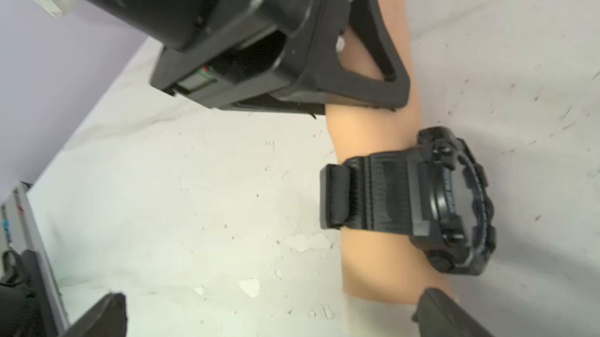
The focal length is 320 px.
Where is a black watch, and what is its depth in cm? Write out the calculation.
Position in the image: (416, 191)
Endpoints: (320, 202), (490, 200)
Apparent size = sqrt((490 - 320)^2 + (202 - 200)^2) = 170 px
Actual size ≈ 7.0 cm
Depth = focal length * actual size / apparent size = 320 * 7.0 / 170 = 13.2 cm
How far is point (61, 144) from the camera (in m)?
0.600
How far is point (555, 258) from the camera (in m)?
0.143
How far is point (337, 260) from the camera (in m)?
0.195
